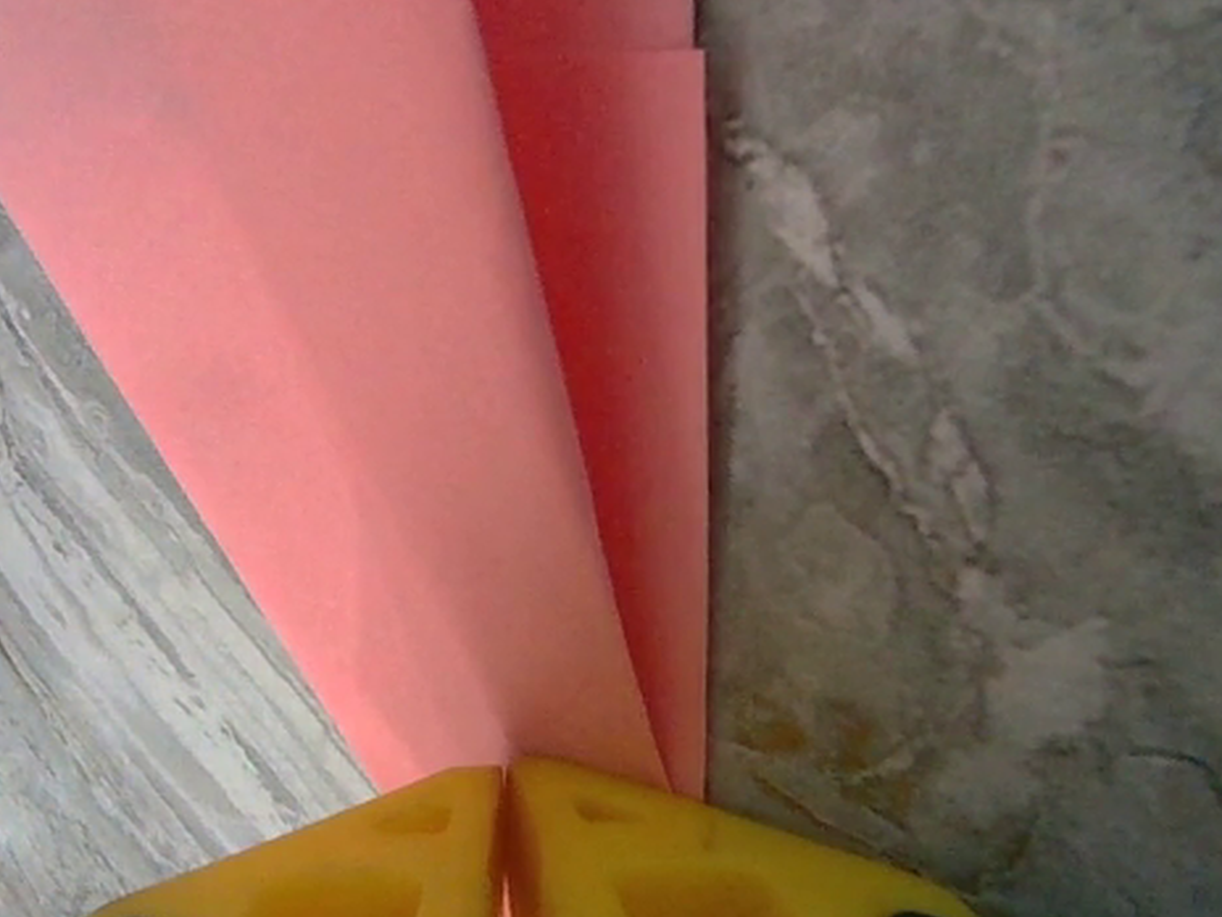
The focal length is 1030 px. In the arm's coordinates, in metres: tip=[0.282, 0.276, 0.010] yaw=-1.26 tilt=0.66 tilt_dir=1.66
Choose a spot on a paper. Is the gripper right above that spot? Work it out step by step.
Paper: pixel (201, 25)
Where the gripper would land: (528, 809)
Gap right in the image ~ -0.030 m
Gap up in the image ~ 0.068 m
Image right, in the arm's axes = (cos(yaw), sin(yaw)) = (cos(-1.26), sin(-1.26)) = (0.306, -0.952)
Image up, in the arm's axes = (-sin(yaw), cos(yaw)) = (0.952, 0.306)
Move = gap right * image right + gap up * image up = -0.030 * (0.306, -0.952) + 0.068 * (0.952, 0.306) = (0.056, 0.049) m
Target = tip + move = (0.282, 0.276) + (0.056, 0.049) = (0.338, 0.325) m
Length of the move = sqrt(0.056**2 + 0.049**2) = 0.074 m
Lined up (within 0.02 m)? 0.074 >= 0.02, so no
